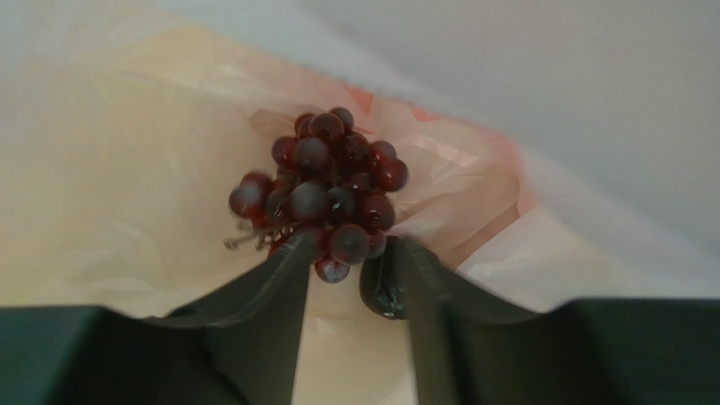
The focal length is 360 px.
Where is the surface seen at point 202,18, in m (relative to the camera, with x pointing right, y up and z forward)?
(-0.131, 0.156, 0.307)

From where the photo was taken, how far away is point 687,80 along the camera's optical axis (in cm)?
32.8

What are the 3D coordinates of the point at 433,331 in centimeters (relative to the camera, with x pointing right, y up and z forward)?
(1.9, -3.1, 8.5)

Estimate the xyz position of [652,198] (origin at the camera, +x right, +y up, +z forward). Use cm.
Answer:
(25.7, 0.2, 31.1)

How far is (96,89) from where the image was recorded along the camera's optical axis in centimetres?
29.8

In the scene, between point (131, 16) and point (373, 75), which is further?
point (131, 16)

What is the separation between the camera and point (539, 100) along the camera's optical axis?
31.5cm

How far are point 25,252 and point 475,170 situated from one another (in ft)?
1.15

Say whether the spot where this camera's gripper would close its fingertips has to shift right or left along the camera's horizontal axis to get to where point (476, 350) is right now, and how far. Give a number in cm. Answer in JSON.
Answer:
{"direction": "right", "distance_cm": 1.9}

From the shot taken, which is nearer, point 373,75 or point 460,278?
point 460,278

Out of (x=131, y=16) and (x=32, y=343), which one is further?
(x=131, y=16)

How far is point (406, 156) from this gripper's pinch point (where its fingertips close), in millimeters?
137

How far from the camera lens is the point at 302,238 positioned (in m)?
0.14

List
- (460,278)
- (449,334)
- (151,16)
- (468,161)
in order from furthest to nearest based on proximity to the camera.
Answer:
(151,16) → (468,161) → (460,278) → (449,334)

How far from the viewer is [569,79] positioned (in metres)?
0.32

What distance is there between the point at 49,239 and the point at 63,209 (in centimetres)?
2.5

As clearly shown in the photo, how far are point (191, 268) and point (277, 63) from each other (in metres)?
0.17

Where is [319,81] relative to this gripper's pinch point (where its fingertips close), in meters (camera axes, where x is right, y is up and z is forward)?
(-0.027, 0.109, 0.128)

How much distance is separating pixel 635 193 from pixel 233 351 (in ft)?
1.19

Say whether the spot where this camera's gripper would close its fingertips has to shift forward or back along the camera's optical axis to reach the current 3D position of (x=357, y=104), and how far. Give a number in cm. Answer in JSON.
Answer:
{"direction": "forward", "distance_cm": 12.8}

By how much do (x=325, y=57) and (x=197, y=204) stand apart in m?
0.15

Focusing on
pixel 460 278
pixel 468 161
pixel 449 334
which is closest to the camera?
pixel 449 334

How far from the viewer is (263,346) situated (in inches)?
3.18

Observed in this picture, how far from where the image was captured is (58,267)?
278 millimetres

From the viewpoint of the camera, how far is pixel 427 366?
0.309ft

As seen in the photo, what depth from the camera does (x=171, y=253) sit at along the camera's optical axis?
0.28 metres

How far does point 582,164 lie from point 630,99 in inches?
3.27
